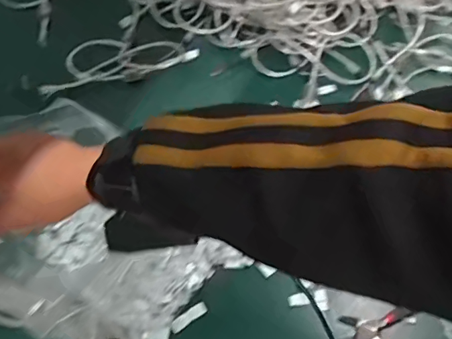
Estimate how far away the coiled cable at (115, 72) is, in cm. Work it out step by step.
Opposite edges: (39, 87), (198, 56)
Actual size ≈ 22.9 cm
Apparent size = sqrt((198 - 39)^2 + (87 - 56)^2) = 162 px
Focal length ≈ 470 px
Distance from the camera = focal length * actual size / apparent size = 470 * 22.9 / 162 = 66.4 cm
